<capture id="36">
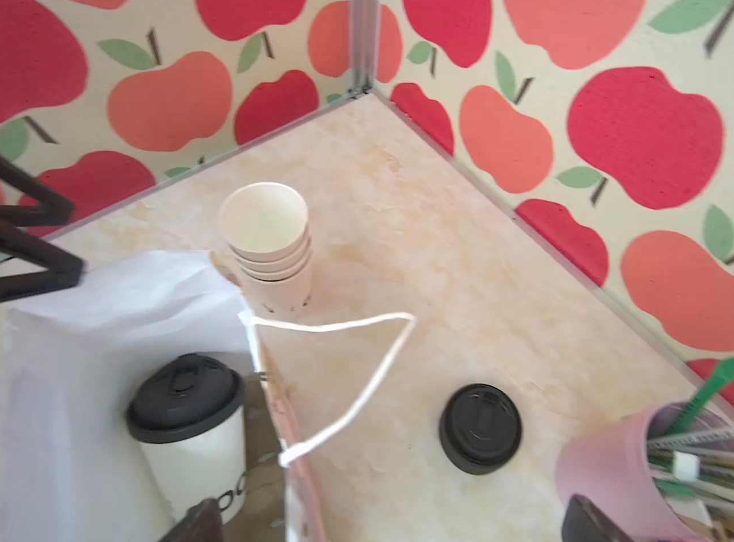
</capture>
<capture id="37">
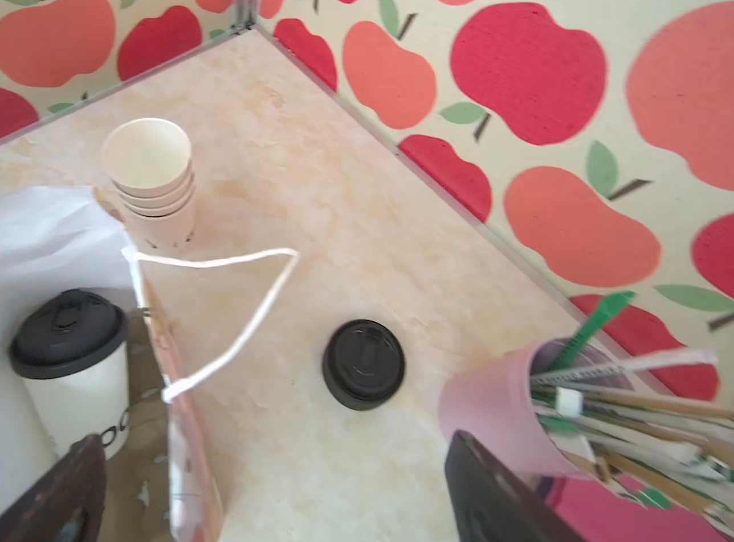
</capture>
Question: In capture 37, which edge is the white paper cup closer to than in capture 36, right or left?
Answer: Left

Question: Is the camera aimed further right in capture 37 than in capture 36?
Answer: Yes

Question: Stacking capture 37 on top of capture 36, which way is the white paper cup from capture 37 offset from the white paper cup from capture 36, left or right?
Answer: Left

